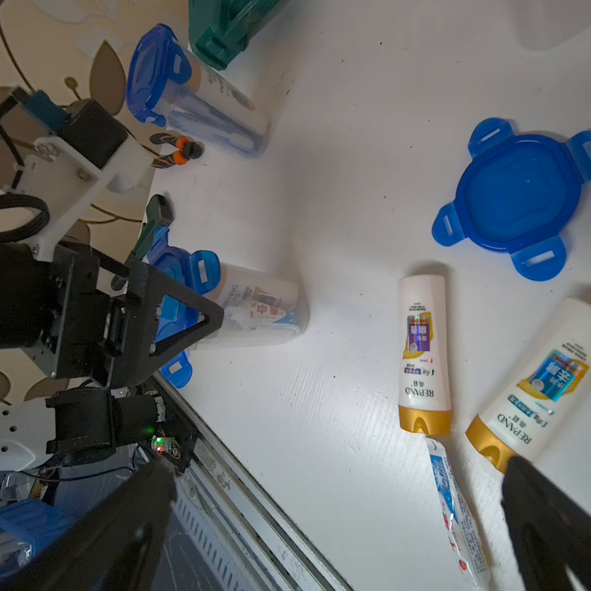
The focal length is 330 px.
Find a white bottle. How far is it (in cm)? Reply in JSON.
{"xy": [581, 341], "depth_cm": 20.4}
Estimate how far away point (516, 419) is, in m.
0.220
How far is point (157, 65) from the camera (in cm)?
32.8
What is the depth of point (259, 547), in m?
0.367
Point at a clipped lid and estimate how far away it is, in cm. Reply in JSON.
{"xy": [161, 64], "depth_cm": 32.4}
